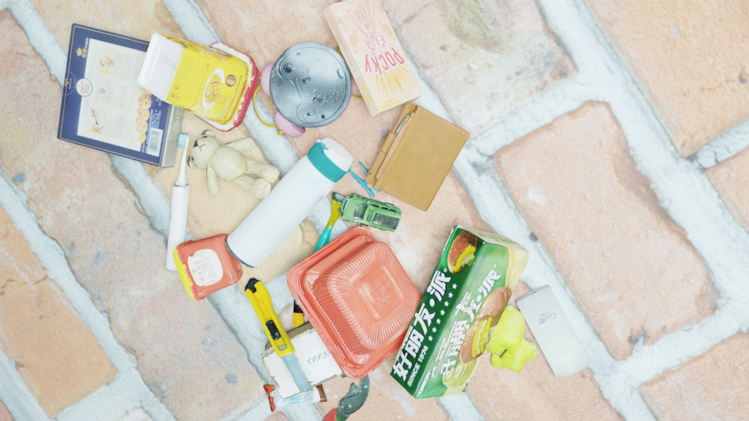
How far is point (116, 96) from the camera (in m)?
0.801
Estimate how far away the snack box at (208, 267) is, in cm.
82.8
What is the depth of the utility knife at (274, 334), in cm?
79.4
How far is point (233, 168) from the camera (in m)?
0.761
